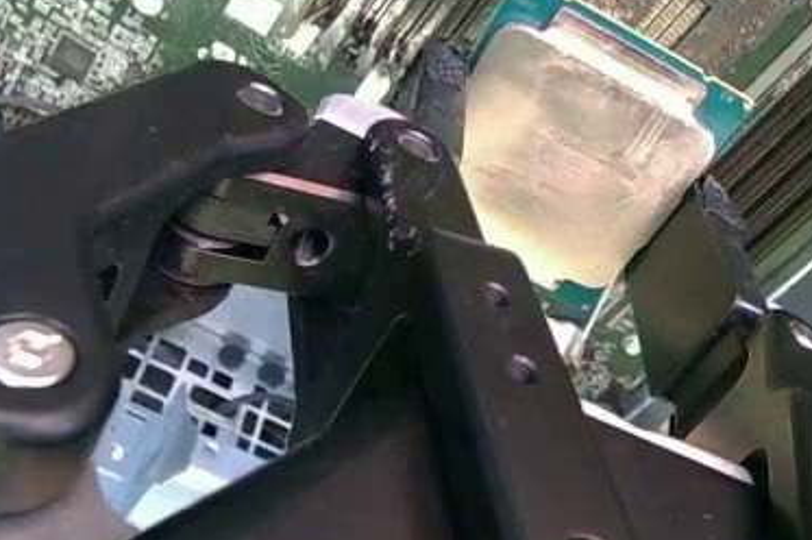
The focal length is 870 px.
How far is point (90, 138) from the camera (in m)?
0.084
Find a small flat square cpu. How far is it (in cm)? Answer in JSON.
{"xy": [582, 138], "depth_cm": 14.2}
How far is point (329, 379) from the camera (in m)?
0.100
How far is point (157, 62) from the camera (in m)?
0.251
